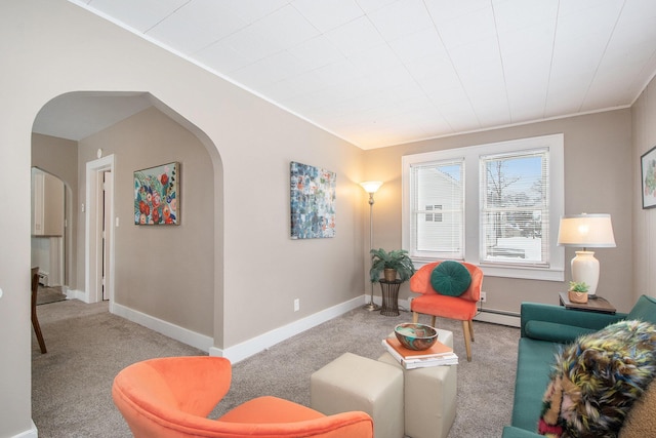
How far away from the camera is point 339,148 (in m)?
4.23

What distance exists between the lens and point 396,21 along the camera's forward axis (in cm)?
191

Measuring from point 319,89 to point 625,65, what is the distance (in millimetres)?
2447

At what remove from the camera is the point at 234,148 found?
2.72m

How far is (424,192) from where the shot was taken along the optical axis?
14.3 ft

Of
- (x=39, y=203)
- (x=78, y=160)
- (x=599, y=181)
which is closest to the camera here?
(x=599, y=181)

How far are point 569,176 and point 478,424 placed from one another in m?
2.89

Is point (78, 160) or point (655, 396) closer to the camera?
point (655, 396)

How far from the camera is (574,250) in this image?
335 centimetres

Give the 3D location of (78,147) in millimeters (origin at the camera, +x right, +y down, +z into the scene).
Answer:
(-3801, -1093, 4664)

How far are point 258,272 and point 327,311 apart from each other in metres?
1.30

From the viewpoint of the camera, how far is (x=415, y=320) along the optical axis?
311cm

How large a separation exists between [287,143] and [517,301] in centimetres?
325

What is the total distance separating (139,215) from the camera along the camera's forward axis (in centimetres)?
351

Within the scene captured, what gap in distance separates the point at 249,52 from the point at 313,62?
48 centimetres

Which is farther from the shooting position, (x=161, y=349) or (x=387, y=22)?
(x=161, y=349)

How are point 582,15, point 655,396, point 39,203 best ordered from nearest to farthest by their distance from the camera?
point 655,396 → point 582,15 → point 39,203

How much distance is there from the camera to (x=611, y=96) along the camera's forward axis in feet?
9.67

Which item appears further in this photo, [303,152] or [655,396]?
[303,152]

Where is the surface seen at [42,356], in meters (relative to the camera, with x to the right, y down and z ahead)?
(-2.56, 1.23, 2.74)

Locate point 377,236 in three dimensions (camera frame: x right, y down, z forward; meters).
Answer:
(0.76, 0.26, 4.65)

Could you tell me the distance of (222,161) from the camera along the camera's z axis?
8.55ft

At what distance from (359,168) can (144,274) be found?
10.4 feet
